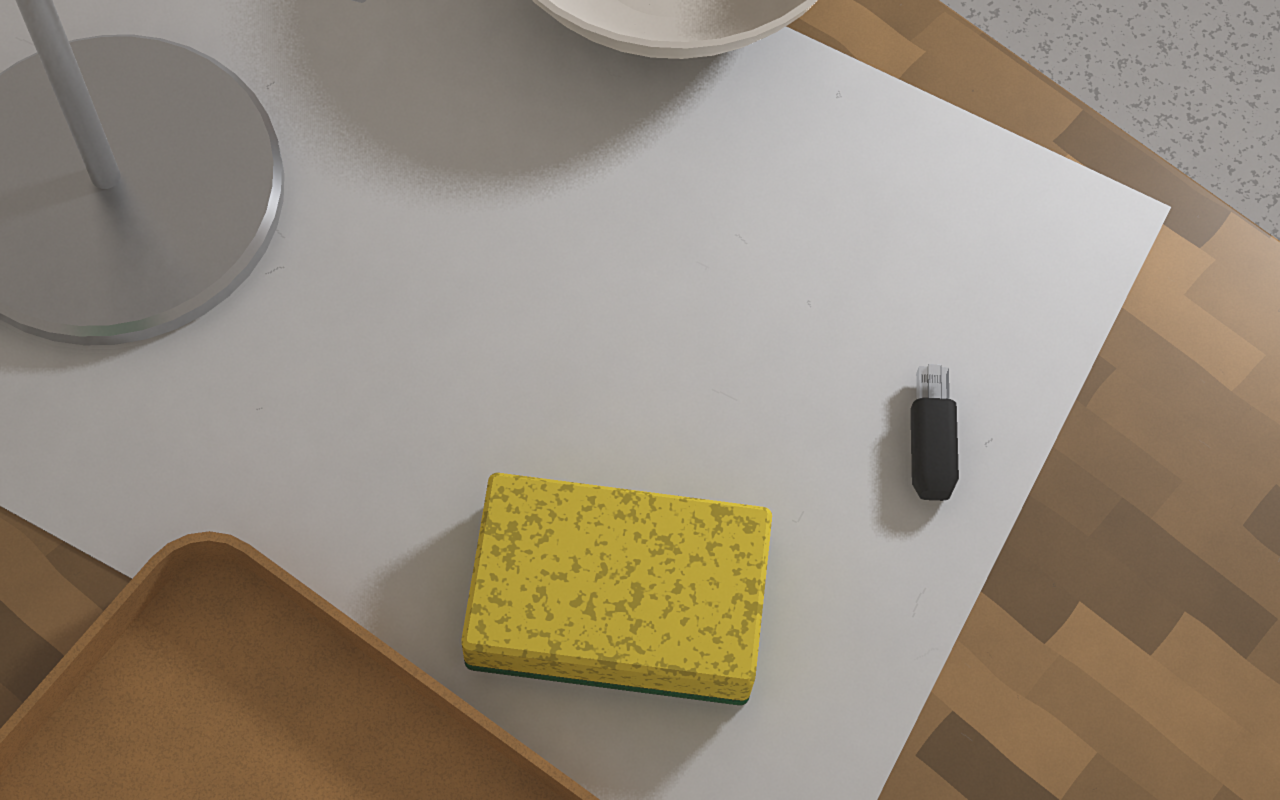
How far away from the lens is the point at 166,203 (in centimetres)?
79.4

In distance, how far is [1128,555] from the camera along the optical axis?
765mm

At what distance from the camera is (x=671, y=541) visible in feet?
2.392

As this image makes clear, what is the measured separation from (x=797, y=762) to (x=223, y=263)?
29.1 centimetres

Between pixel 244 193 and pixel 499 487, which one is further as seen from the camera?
pixel 244 193

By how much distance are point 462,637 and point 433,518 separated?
63 millimetres

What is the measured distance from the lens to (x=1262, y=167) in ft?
5.549

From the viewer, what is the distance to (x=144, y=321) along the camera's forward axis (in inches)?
30.48

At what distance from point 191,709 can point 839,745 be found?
0.233 metres

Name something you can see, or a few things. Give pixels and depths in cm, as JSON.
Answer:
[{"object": "plug", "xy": [934, 435], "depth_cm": 76.5}]

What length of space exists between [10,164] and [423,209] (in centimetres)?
16.3

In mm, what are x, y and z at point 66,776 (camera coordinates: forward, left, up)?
(712, 202, -133)

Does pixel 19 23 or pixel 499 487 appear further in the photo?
pixel 19 23

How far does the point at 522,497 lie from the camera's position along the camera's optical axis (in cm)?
73.4

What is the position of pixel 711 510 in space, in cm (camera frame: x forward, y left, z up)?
(73.4, -2.6, -4.0)

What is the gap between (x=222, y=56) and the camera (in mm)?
839

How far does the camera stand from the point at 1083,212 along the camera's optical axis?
824 millimetres

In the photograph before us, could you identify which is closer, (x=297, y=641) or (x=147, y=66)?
(x=297, y=641)
